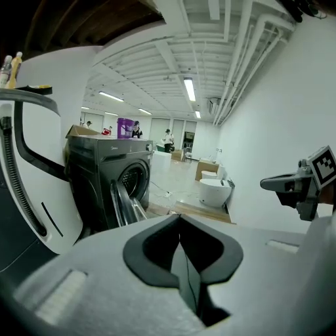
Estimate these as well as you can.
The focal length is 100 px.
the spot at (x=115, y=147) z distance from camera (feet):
2
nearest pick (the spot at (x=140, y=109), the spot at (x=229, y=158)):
spot at (x=229, y=158)
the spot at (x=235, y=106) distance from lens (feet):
8
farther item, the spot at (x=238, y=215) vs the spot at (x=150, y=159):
spot at (x=238, y=215)
